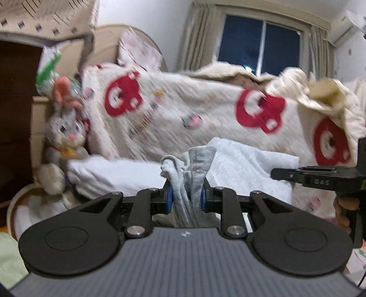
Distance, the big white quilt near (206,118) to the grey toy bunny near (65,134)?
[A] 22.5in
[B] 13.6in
A
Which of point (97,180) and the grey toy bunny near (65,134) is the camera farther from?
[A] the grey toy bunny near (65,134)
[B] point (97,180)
A
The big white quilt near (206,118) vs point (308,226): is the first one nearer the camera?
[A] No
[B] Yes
A
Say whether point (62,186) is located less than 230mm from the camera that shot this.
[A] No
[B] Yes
A
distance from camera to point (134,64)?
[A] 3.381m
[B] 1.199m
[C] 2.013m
B
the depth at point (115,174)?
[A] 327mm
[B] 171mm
A
